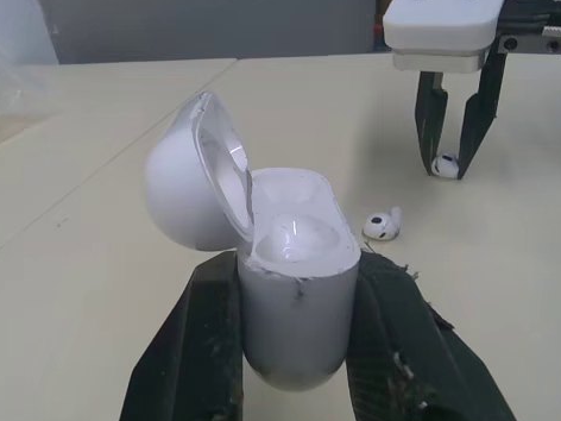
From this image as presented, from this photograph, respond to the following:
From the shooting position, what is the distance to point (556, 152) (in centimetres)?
33.8

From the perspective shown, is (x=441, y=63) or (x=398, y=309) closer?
(x=398, y=309)

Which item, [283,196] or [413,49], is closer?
[283,196]

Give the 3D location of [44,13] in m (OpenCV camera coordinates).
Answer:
(-0.444, -0.371, 0.858)

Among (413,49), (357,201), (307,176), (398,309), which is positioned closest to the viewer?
(398,309)

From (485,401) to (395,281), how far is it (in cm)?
2.2

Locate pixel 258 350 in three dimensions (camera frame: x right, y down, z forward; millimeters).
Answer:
(-4, 24, 80)

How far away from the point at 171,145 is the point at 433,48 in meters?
0.168

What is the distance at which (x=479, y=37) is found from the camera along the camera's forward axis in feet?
0.651

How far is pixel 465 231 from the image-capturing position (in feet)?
0.883

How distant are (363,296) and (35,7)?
1.010m

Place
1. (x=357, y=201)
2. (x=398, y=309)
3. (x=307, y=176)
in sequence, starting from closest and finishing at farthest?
(x=398, y=309)
(x=307, y=176)
(x=357, y=201)

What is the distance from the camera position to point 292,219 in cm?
8.2

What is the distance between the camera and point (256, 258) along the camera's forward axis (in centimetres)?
7.5

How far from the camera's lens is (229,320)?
0.224 feet

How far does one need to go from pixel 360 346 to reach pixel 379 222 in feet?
0.664

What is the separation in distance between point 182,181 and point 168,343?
0.025 metres

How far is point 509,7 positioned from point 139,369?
240 millimetres

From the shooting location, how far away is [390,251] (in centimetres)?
26.0

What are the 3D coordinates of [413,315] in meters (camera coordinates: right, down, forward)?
(0.020, 0.016, 0.070)

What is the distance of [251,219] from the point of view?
0.081m

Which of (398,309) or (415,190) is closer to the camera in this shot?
(398,309)

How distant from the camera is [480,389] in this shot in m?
0.063
